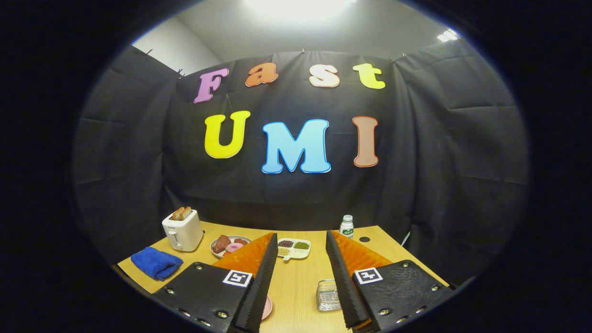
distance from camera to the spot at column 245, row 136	63.5 cm
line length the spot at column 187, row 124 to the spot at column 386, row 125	96.7 cm
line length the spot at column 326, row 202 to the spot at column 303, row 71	66.3 cm
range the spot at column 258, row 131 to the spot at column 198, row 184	41.0 cm
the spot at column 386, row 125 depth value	60.4 cm
